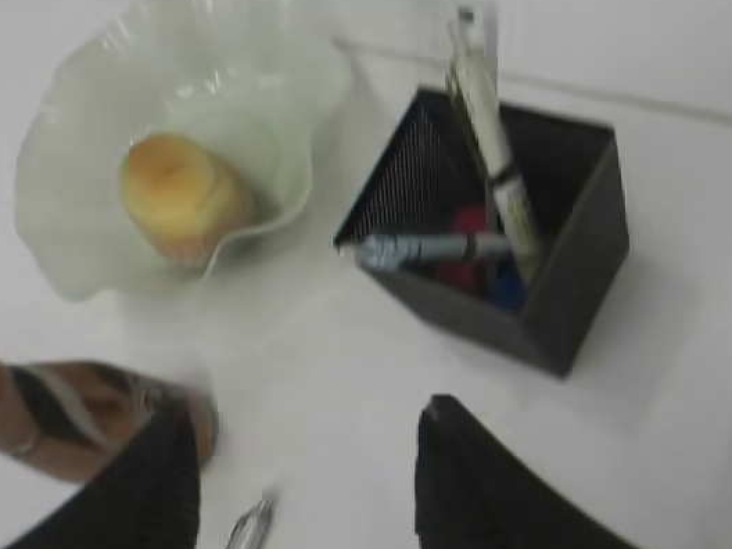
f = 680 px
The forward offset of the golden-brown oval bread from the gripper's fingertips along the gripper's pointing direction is 22.1 centimetres.
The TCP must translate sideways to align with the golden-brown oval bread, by 5.3 centimetres left.
